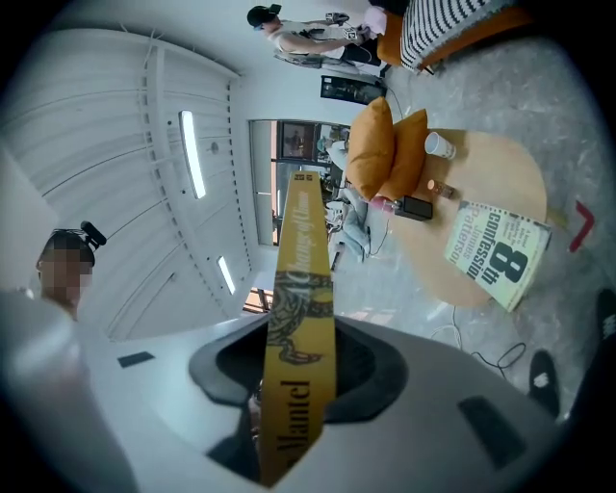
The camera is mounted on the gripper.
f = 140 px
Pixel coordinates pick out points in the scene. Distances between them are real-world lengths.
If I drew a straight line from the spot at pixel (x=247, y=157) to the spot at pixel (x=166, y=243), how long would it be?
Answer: Around 2.59 m.
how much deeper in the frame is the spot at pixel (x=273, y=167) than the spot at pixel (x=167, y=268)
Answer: Around 1.56 m.
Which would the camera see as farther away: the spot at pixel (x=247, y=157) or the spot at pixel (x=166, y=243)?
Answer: The spot at pixel (x=247, y=157).
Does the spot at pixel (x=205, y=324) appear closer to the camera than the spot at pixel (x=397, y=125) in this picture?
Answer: No.
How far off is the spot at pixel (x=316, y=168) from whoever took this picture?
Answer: Around 3.24 m.
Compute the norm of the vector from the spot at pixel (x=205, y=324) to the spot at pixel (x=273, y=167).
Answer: Around 4.08 m.
